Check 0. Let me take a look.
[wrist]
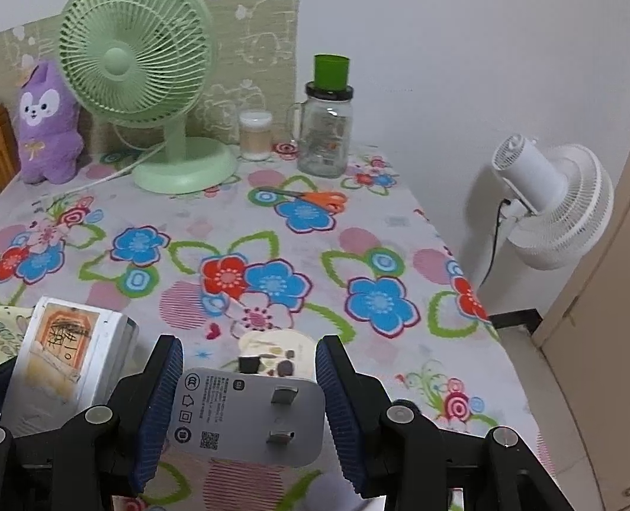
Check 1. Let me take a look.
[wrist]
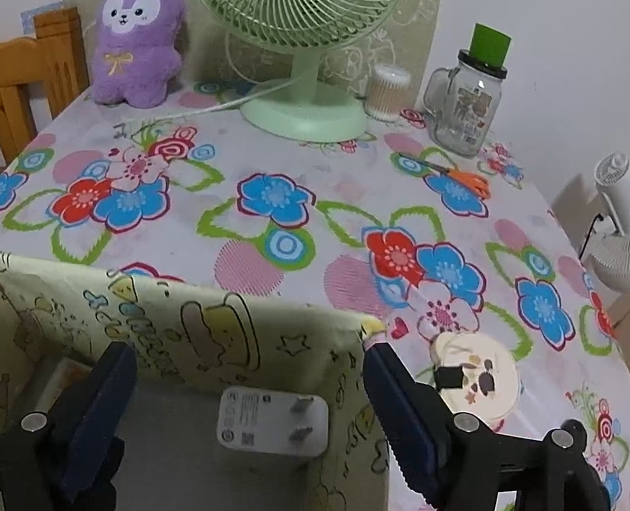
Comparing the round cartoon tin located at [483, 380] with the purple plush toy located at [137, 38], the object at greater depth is the purple plush toy.
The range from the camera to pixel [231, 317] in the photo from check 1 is 0.136 metres.
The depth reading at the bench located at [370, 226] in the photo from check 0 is 0.473 metres.
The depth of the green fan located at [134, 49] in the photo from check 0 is 0.314 metres.
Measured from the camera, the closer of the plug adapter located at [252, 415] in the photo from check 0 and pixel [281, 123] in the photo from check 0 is the plug adapter located at [252, 415] in the photo from check 0.
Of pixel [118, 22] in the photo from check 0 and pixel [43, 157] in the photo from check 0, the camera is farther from pixel [43, 157] in the photo from check 0.
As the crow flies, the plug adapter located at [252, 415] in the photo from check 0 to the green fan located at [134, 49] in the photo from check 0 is 0.388 metres.
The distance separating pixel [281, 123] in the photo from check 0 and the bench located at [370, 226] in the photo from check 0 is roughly 0.289 metres.
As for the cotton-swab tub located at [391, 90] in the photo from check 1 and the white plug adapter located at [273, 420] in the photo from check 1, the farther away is the cotton-swab tub.
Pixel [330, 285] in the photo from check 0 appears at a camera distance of 0.383 metres.
